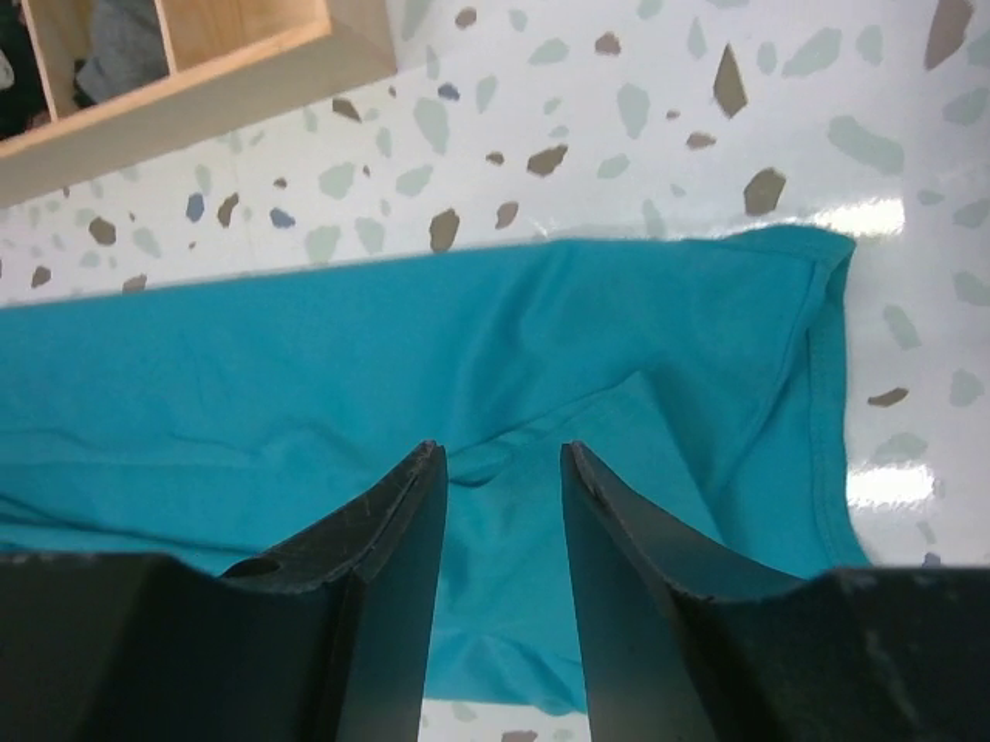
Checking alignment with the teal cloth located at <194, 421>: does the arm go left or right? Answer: left
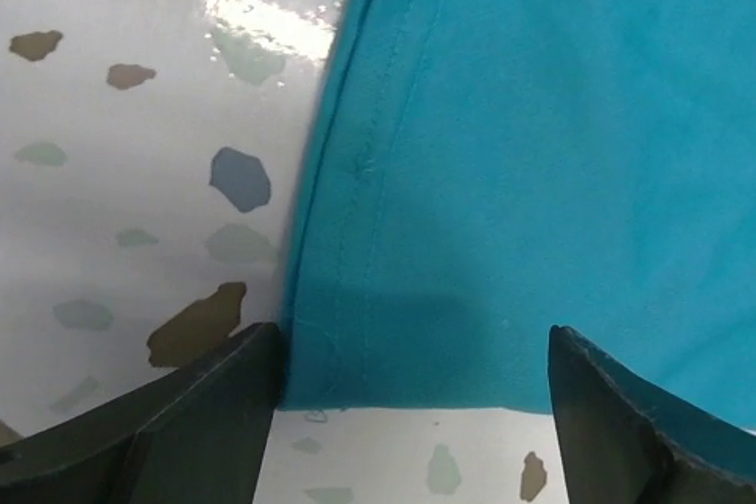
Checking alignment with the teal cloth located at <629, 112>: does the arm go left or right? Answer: right
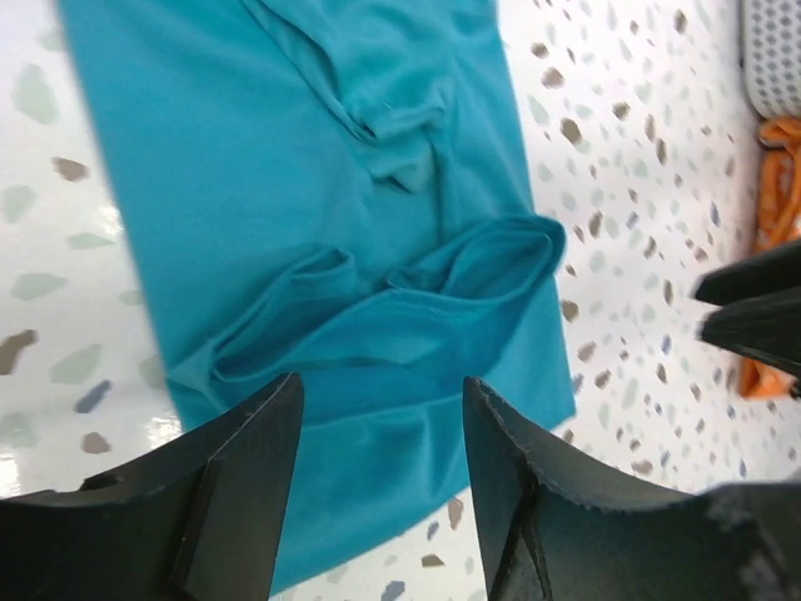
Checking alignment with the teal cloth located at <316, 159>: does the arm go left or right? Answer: left
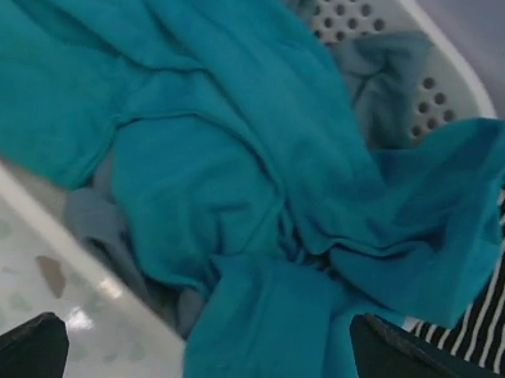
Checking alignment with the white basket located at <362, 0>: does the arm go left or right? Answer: right
